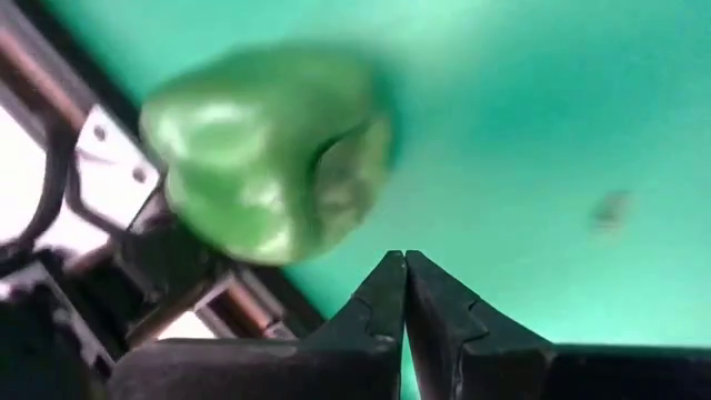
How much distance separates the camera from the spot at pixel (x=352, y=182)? 14.4cm.
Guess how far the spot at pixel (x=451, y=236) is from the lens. 17.5cm.
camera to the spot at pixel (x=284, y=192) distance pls 11.7cm.
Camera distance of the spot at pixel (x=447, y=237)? 17.6cm.
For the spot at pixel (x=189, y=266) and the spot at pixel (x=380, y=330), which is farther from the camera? The spot at pixel (x=189, y=266).
